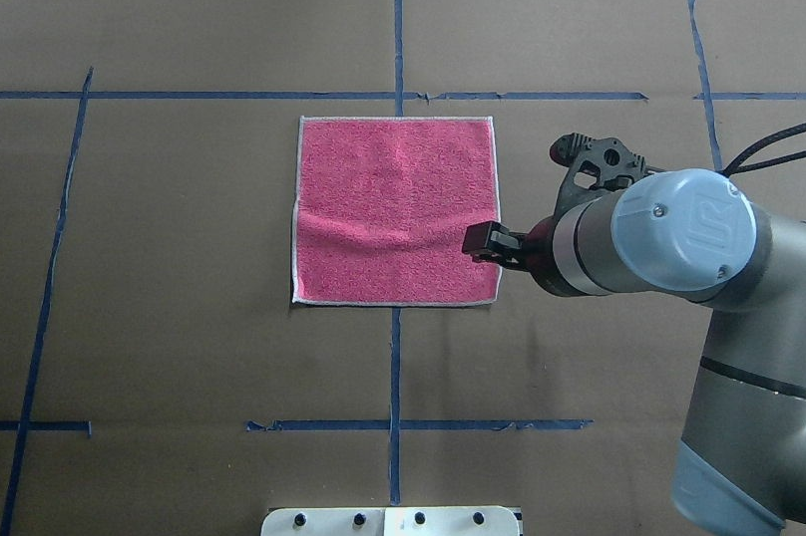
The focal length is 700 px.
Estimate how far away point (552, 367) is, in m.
0.784
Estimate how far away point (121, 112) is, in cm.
88.5
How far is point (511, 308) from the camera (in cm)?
80.3
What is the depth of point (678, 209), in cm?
42.7
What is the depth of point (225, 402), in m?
0.762
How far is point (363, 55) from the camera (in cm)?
92.2
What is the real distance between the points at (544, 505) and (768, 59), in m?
0.633
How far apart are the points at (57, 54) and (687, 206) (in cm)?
82.3
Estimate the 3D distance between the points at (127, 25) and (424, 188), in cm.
45.8
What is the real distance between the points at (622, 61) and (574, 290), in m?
0.451
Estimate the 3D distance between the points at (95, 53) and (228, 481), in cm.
56.3
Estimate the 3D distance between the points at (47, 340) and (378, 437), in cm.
38.9
